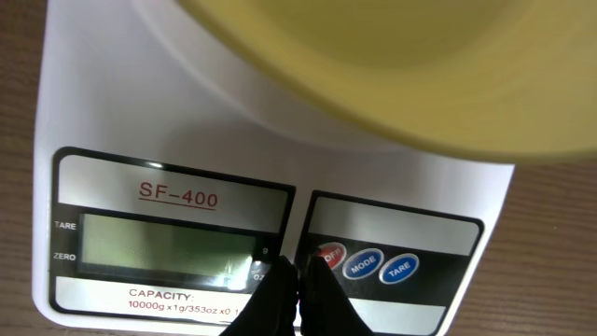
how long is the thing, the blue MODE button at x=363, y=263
1.5 centimeters
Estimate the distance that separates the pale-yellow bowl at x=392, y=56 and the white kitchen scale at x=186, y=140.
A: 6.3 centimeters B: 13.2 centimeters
A
